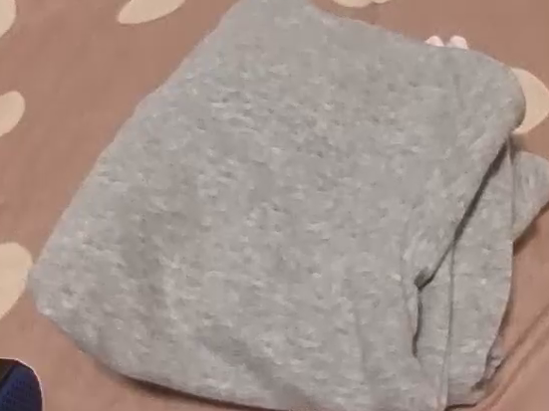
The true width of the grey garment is 0.201 m.
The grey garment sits 0.291 m from the camera.
